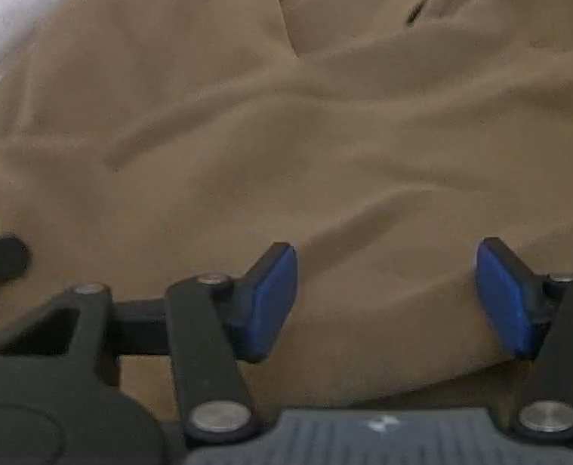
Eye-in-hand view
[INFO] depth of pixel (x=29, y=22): 50.9 cm
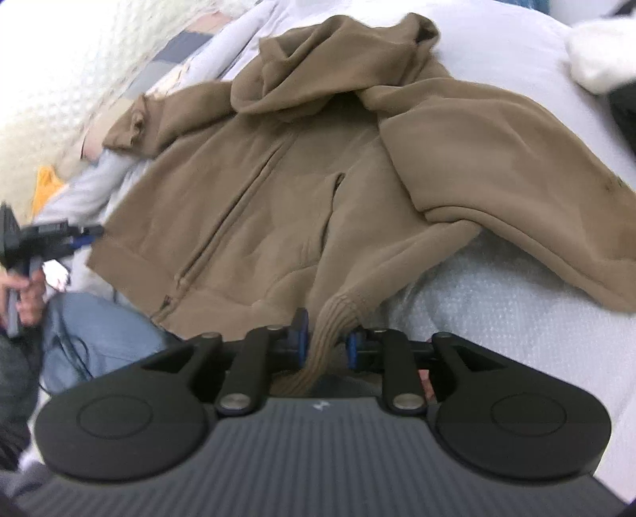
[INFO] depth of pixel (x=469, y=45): 38.9 cm
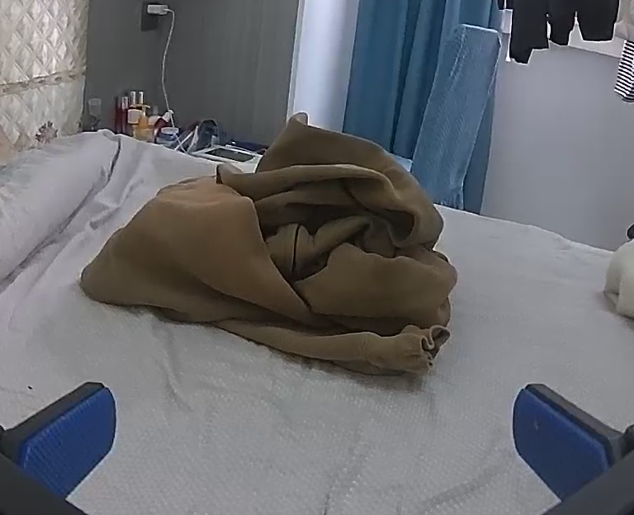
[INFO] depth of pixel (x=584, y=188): 266.6 cm
